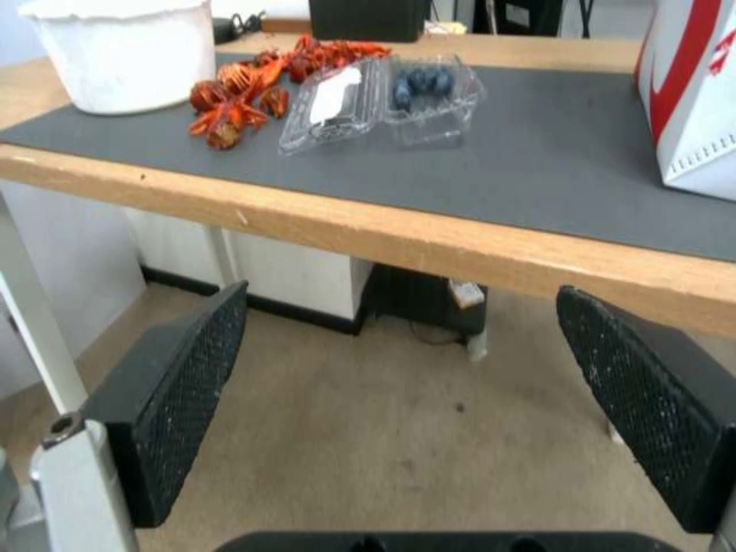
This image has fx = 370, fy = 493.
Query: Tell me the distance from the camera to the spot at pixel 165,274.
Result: 1.55 m
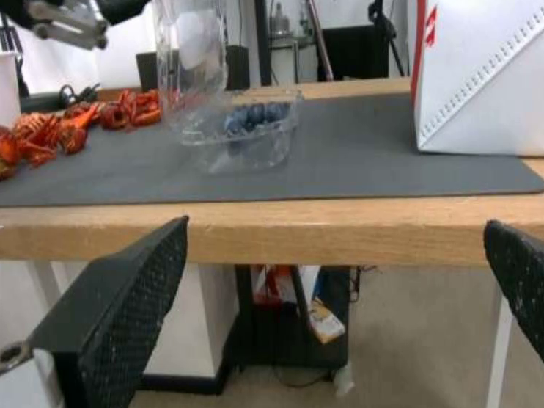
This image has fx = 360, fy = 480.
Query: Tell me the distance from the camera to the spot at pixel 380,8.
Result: 1.97 m
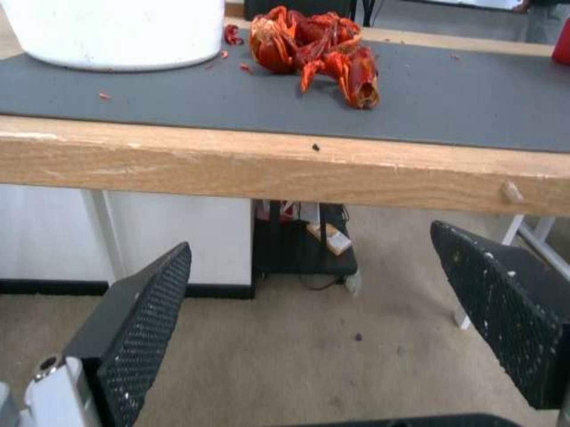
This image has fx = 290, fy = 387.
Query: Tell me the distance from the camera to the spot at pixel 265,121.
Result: 0.19 m
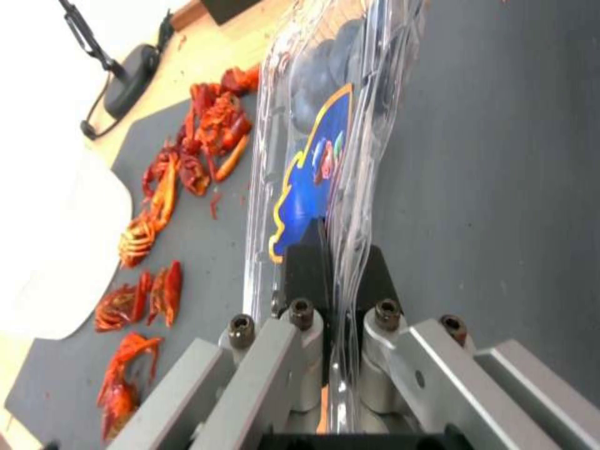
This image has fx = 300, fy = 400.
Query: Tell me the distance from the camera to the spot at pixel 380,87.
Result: 0.11 m
